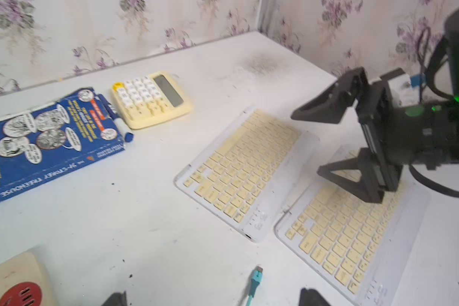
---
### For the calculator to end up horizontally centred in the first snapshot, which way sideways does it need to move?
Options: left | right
right

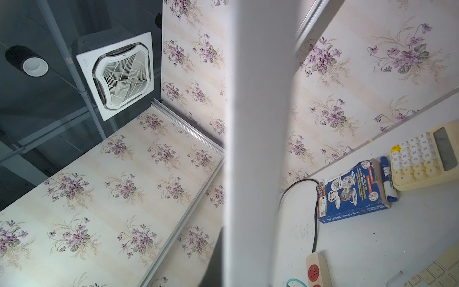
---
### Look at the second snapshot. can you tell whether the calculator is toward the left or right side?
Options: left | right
right

